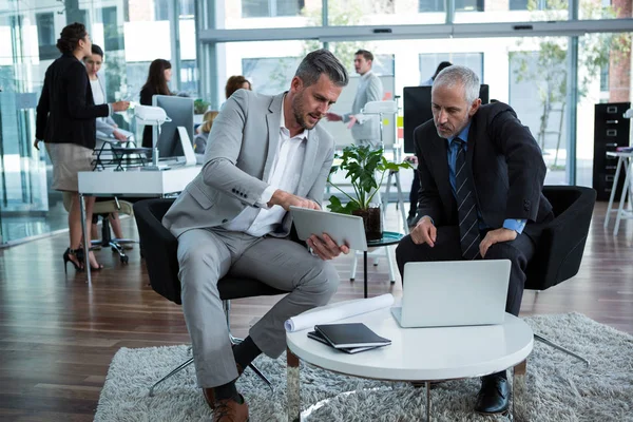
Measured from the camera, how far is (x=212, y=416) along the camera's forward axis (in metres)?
2.34

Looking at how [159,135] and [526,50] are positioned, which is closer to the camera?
[159,135]

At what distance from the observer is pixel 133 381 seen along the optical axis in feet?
9.04

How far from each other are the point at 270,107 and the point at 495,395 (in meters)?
1.36

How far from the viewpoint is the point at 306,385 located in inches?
103

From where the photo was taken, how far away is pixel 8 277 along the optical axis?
193 inches

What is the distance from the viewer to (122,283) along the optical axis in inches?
183

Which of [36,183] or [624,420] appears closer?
[624,420]

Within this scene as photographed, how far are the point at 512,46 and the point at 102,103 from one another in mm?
6523

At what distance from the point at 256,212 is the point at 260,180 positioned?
0.79 ft

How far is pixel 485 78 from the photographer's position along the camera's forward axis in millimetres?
9766

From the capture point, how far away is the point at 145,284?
4.62m

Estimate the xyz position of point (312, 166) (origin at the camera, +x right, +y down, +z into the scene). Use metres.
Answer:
(-0.01, -0.18, 2.69)

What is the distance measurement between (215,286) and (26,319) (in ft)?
6.48

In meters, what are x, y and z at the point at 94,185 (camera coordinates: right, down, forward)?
(-1.43, -0.17, 4.36)

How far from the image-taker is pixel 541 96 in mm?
9656

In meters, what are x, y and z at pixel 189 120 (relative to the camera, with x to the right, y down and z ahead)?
(-0.93, -0.66, 4.95)

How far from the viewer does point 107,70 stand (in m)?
7.87

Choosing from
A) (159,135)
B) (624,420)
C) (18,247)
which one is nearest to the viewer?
(624,420)

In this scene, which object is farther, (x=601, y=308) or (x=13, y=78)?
(x=13, y=78)

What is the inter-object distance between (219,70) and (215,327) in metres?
8.24

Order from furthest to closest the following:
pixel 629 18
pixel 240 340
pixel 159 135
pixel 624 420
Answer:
pixel 629 18 → pixel 159 135 → pixel 240 340 → pixel 624 420

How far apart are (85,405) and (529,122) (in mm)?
8474
